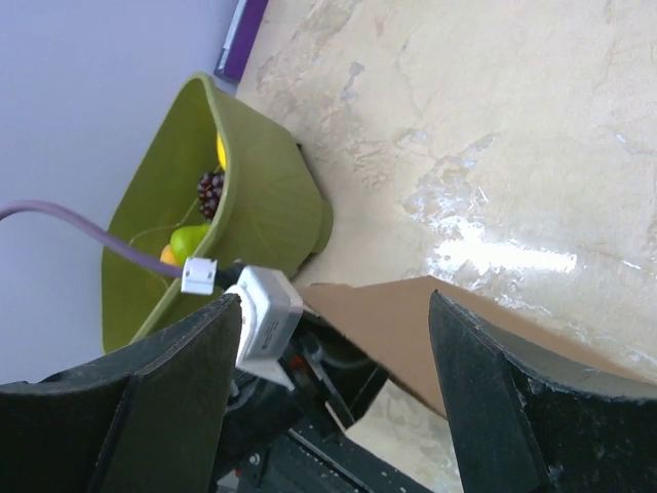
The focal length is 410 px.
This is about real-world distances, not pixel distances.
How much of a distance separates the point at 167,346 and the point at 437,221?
35.4 centimetres

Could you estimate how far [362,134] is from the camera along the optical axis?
1.701 feet

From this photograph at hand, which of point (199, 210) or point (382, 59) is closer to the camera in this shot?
point (382, 59)

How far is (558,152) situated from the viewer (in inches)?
13.35

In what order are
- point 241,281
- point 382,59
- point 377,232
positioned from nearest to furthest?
point 241,281 < point 377,232 < point 382,59

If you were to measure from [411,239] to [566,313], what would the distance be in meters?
0.17

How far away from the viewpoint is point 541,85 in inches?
14.19

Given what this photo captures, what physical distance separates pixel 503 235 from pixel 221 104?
0.34 metres

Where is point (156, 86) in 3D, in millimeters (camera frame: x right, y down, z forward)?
(-337, -311, 750)

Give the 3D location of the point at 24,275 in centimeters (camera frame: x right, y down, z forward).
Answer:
(-51.2, 3.8, 65.4)

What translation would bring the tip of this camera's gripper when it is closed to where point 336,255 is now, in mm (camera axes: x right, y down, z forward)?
(1, -15, 361)

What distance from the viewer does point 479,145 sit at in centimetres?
39.4

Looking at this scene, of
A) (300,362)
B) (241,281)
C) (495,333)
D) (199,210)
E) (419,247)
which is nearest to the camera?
(495,333)

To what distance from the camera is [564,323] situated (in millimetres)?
312

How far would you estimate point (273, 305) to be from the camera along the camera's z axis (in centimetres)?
21.2

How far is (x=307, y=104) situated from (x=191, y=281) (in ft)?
1.53

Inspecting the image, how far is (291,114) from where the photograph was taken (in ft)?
2.13

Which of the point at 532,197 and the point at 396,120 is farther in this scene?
the point at 396,120

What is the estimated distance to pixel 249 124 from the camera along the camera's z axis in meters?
0.49

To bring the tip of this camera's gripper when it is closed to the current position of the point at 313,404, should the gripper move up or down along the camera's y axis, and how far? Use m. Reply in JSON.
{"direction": "down", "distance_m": 0.082}

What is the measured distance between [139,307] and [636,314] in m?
0.67

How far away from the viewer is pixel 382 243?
1.510ft

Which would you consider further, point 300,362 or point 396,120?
point 396,120

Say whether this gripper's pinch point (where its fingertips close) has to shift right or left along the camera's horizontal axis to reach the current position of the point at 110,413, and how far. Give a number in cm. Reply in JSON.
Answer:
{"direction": "left", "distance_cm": 3.5}

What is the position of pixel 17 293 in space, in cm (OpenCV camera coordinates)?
(-52.1, 6.6, 65.1)

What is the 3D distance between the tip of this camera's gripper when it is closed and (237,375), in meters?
0.15

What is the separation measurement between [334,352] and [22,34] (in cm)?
71.8
